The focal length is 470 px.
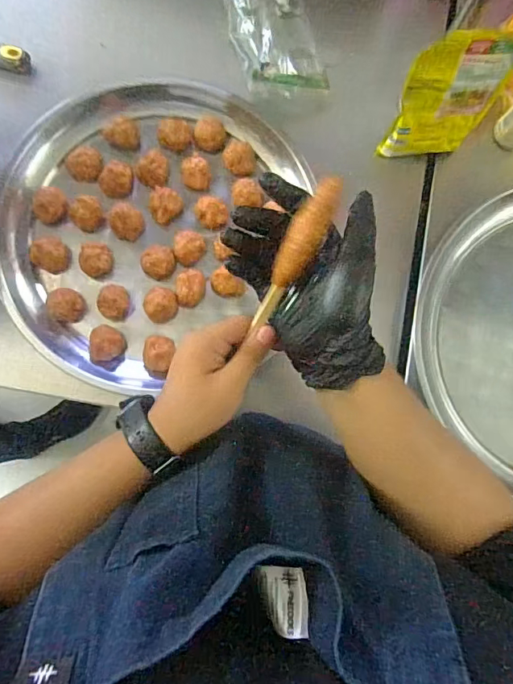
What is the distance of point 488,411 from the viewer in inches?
24.10

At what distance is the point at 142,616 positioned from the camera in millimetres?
219

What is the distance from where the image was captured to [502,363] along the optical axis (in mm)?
622

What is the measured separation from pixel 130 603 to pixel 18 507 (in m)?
0.190

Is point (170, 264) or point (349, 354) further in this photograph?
point (170, 264)

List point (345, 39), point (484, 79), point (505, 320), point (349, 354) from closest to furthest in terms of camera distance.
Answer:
point (349, 354), point (484, 79), point (505, 320), point (345, 39)

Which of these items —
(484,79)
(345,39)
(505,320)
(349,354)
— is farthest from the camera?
(345,39)

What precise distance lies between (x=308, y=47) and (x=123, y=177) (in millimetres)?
300

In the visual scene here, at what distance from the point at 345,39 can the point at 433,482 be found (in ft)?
2.437

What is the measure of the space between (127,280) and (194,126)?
217mm

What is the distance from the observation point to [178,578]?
237mm

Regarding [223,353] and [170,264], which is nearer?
[223,353]

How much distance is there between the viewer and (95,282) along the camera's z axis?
2.009 feet

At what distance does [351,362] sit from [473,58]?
0.413 meters

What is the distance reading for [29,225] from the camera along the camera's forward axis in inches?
23.51

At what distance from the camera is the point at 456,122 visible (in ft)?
1.991

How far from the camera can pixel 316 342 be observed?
1.136 ft

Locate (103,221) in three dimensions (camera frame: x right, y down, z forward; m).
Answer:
(-0.196, -0.155, 0.614)

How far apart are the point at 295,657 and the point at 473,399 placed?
482 millimetres

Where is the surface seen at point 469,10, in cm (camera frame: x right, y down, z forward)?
(22.2, -34.4, 49.4)

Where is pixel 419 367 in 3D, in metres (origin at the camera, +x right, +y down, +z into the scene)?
(0.203, 0.032, 0.586)

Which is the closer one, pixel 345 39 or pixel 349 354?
pixel 349 354

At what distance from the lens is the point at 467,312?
2.042ft
